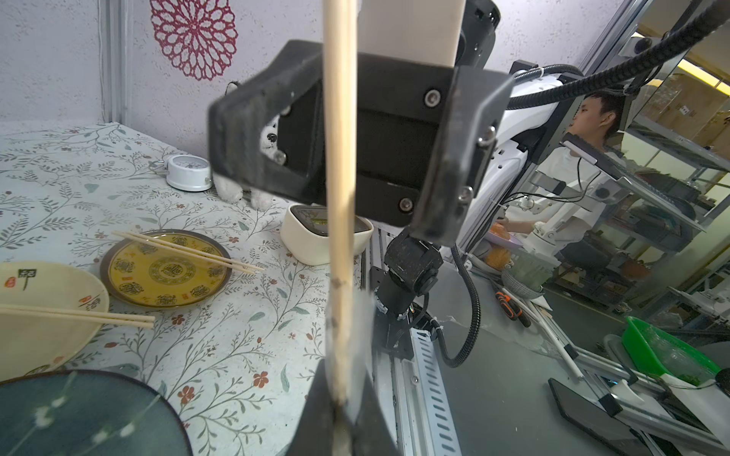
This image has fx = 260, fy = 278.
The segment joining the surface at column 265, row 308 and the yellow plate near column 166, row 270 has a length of 0.145m.
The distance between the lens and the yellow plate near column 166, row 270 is 0.361m.
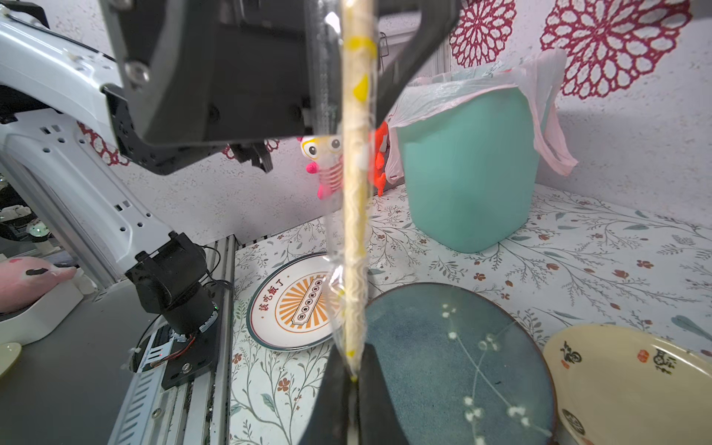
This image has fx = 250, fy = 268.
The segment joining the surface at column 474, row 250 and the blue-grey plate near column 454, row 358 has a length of 0.203m.
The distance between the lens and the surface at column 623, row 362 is 0.251m.
